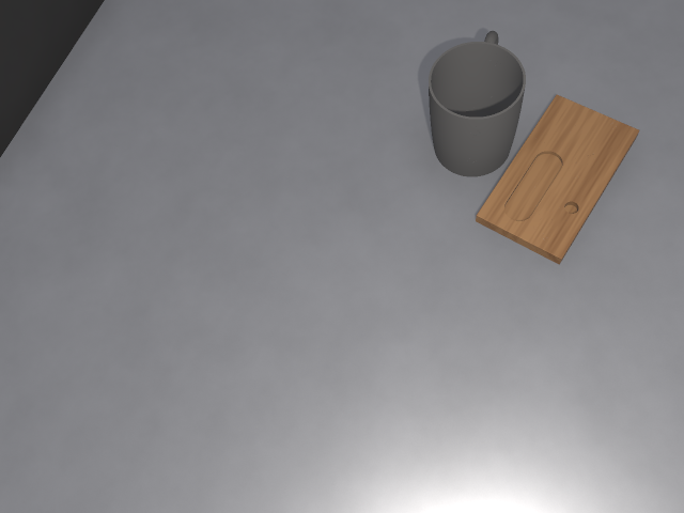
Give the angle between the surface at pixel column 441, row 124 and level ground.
Roughly 89 degrees

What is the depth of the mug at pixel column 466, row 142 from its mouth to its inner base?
Roughly 9 cm

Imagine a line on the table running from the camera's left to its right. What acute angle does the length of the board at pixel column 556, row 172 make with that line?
Roughly 56 degrees

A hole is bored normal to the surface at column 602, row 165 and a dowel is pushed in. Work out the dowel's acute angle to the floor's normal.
Roughly 0 degrees

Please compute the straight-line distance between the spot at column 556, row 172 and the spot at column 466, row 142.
Roughly 10 cm

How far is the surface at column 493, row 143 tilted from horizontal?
Roughly 88 degrees

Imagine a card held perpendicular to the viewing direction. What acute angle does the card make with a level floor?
Roughly 25 degrees

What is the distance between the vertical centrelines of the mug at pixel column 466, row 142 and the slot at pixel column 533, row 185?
Roughly 8 cm

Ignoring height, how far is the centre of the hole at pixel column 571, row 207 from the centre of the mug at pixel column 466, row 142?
Roughly 11 cm

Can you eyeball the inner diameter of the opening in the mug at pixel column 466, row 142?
Roughly 8 cm

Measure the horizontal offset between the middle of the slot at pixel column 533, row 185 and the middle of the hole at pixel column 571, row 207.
Roughly 4 cm

